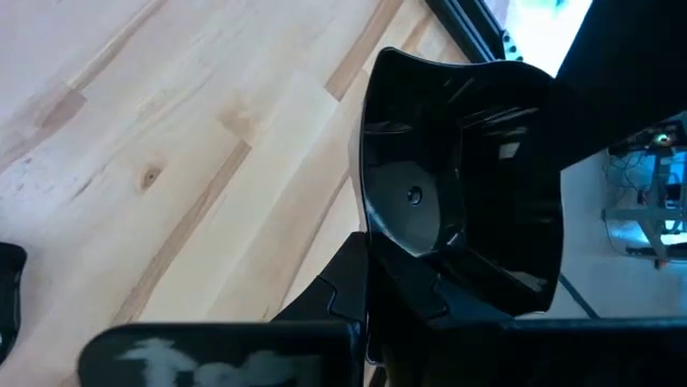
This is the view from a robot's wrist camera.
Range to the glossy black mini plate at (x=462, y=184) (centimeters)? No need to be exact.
15 cm

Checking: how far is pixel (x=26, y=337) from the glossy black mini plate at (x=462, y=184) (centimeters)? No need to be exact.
27 cm

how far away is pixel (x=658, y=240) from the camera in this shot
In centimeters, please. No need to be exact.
274 cm

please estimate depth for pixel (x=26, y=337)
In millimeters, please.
212 mm

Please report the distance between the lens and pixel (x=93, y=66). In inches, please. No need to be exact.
9 in

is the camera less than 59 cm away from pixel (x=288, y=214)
Yep

